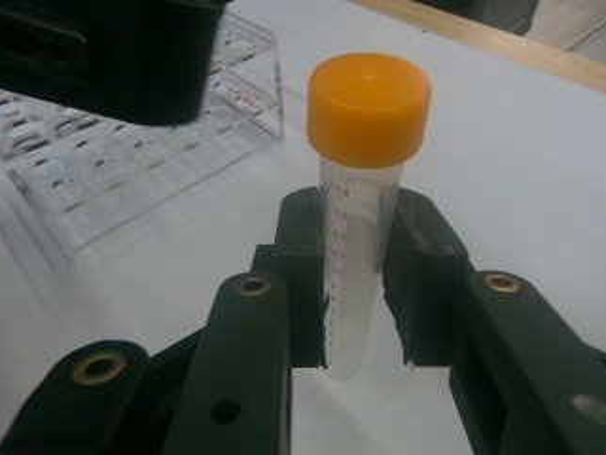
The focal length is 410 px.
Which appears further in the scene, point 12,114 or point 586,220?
point 586,220

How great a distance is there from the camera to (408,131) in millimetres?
61

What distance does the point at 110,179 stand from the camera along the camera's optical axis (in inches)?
8.88

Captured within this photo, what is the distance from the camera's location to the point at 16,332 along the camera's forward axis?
199 mm

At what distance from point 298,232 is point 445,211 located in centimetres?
17.9

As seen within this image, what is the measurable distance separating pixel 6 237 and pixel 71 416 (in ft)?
0.77

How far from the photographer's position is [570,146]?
274 millimetres

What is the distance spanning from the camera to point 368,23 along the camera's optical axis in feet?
1.37

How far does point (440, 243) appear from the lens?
0.08 metres

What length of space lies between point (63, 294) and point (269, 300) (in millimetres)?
184

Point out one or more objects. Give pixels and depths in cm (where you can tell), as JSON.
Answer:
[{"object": "orange cap", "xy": [370, 103], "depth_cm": 5.6}, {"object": "clear tube", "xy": [356, 256]}, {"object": "white table", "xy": [565, 171], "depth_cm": 25.8}, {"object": "clear plastic rack", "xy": [125, 162]}]

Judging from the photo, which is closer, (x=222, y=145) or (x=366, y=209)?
(x=366, y=209)

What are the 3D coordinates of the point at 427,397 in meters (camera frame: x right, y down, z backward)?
(0.052, 0.071, -0.170)

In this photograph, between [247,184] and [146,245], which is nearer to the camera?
[146,245]

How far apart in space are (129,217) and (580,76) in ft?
1.34

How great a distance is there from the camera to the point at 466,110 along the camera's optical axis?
1.008 feet

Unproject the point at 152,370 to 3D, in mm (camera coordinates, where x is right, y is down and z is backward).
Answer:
(-22, 21, -63)

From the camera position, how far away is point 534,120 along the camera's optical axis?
29.6 cm
